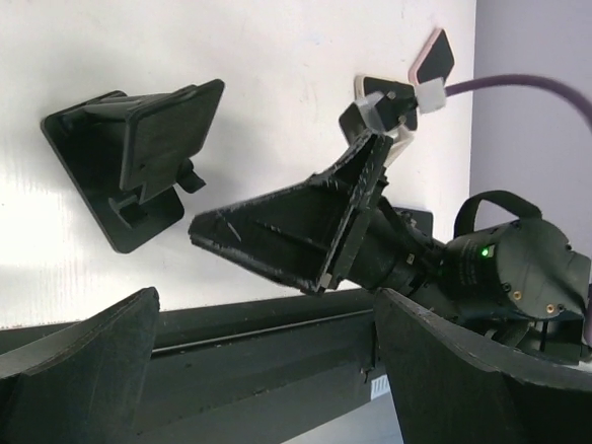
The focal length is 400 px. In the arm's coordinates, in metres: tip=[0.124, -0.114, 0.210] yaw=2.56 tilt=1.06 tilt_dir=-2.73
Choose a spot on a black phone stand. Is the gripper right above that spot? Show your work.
Black phone stand: at (124, 162)
Going straight down, the gripper lands at: (79, 260)
Error right in the image ≈ -0.005 m (measured parallel to the ground, though from here the point appears right of the landing spot)
Error up in the image ≈ 0.062 m
Image right, in the arm's axes = (cos(yaw), sin(yaw)) = (cos(2.56), sin(2.56)) = (-0.836, 0.549)
Image up, in the arm's axes = (-sin(yaw), cos(yaw)) = (-0.549, -0.836)
Move = error right * image right + error up * image up = -0.005 * (-0.836, 0.549) + 0.062 * (-0.549, -0.836) = (-0.030, -0.055) m
Target = tip + move = (0.124, -0.114) + (-0.030, -0.055) = (0.094, -0.169) m
Length of the move = sqrt((-0.030)^2 + (-0.055)^2) = 0.063 m
Lined up (within 0.02 m)? 0.063 >= 0.02, so no
